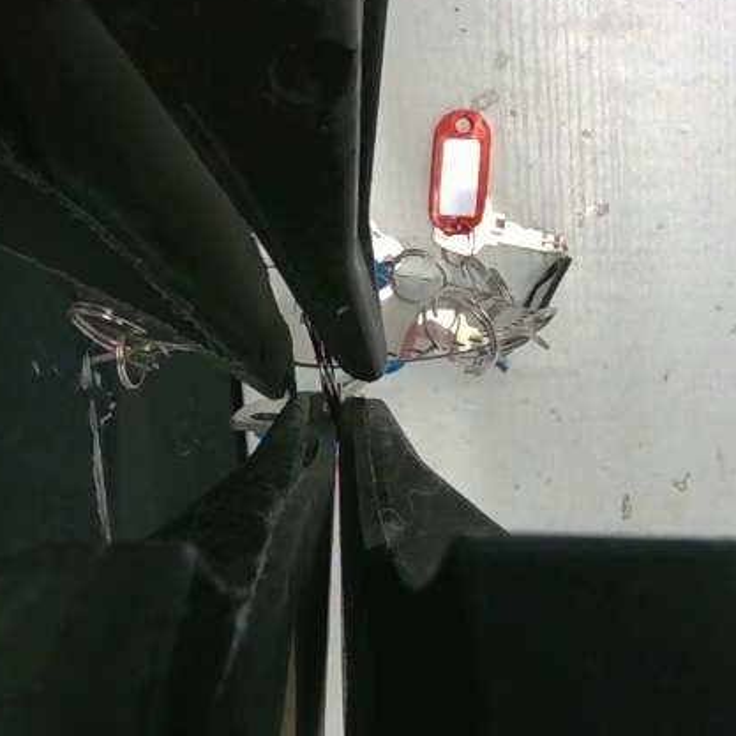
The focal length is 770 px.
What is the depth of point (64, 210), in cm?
8.4
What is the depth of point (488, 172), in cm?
30.4
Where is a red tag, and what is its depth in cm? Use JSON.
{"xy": [463, 135], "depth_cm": 30.2}
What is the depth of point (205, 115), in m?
0.072
